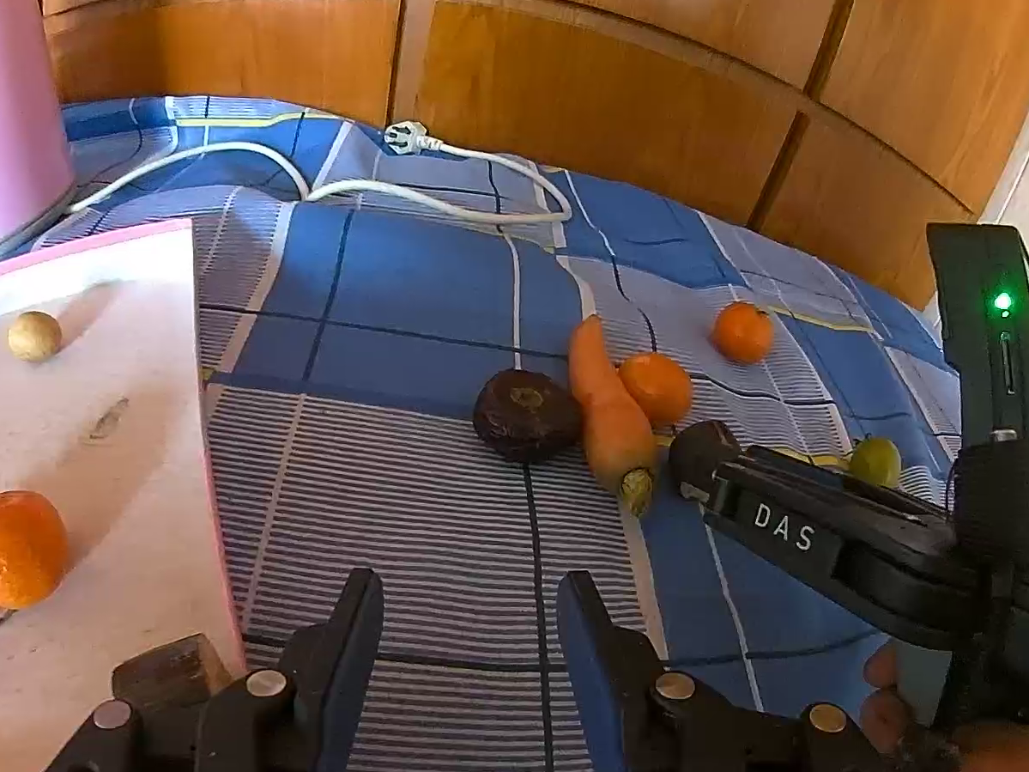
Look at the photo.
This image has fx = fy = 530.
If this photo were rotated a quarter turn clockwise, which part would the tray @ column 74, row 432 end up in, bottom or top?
Top.
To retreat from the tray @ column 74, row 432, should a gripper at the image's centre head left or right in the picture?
Right.
